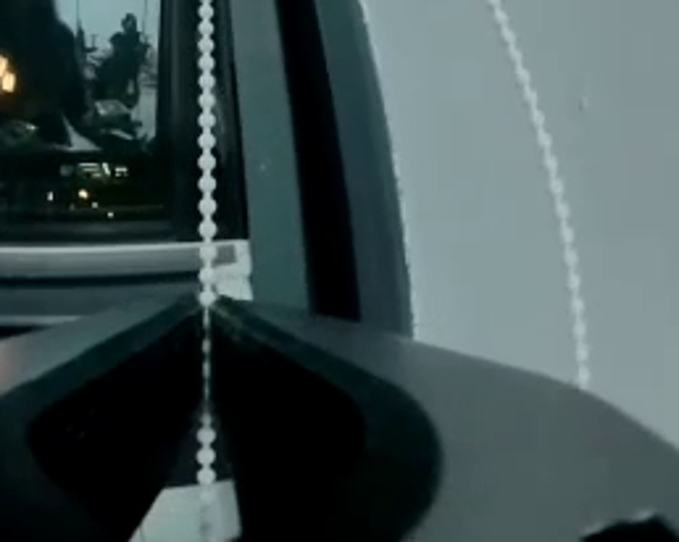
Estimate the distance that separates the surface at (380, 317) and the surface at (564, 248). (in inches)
About 3 inches.
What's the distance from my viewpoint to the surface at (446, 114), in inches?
About 7 inches.
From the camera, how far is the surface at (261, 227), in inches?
About 8 inches.
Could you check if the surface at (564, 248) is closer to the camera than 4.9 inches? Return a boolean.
False
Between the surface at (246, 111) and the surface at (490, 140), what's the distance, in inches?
About 5 inches.
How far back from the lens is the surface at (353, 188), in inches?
About 8 inches.
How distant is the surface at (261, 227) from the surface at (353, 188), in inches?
About 2 inches.
